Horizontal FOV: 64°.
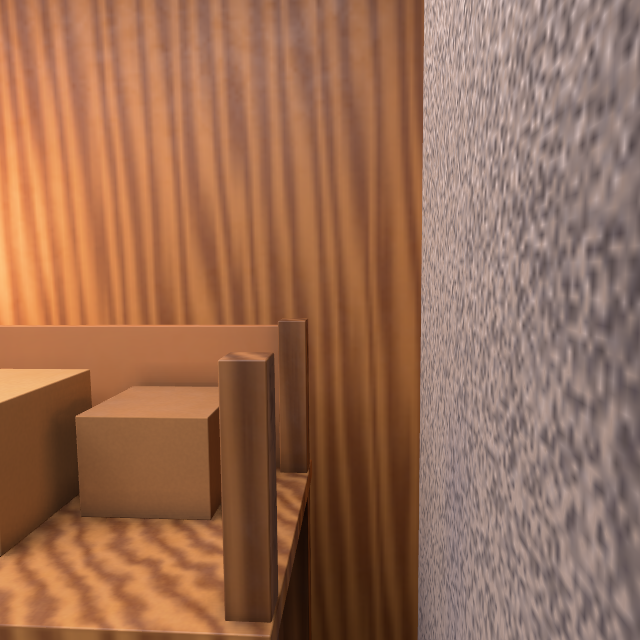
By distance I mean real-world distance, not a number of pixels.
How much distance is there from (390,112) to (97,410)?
81.8 centimetres

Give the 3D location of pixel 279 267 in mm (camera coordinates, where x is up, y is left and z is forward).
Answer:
(116, 89, 1135)

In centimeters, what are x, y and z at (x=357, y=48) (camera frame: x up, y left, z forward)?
(57.1, -7.9, 108.0)

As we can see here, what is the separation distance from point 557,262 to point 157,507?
0.637 m

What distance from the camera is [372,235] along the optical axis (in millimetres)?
1114

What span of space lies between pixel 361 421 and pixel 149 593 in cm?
68.4

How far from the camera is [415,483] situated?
116.0 centimetres

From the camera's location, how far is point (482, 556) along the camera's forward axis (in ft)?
1.043

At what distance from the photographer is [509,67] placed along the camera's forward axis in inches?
10.25

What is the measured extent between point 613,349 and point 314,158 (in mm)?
1021

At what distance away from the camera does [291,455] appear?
2.754ft

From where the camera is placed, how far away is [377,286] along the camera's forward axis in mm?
1124

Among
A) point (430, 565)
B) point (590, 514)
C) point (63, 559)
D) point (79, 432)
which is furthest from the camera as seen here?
point (79, 432)

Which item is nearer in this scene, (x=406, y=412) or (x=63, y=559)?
(x=63, y=559)

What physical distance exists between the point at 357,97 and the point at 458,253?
2.678 feet

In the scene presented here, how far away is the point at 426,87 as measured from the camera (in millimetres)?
565

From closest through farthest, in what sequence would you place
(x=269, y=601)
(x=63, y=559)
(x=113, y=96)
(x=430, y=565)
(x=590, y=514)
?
(x=590, y=514) → (x=269, y=601) → (x=430, y=565) → (x=63, y=559) → (x=113, y=96)

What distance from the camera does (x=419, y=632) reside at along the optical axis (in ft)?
2.087

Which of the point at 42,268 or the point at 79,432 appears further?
the point at 42,268

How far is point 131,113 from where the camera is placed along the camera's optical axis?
112.5 cm

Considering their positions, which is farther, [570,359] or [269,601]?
[269,601]

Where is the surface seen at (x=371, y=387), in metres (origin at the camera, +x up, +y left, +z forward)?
(-0.151, -0.115, 1.146)

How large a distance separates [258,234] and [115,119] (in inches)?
15.86
